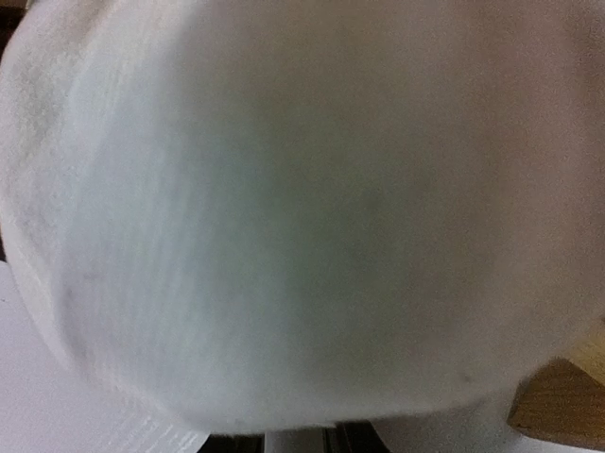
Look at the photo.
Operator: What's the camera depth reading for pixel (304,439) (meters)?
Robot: around 0.086 m
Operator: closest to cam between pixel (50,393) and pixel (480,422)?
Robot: pixel (480,422)
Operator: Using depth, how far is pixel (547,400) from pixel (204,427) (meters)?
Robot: around 0.111 m
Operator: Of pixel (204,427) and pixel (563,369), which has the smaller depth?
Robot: pixel (563,369)
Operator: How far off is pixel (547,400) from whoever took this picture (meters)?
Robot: around 0.066 m
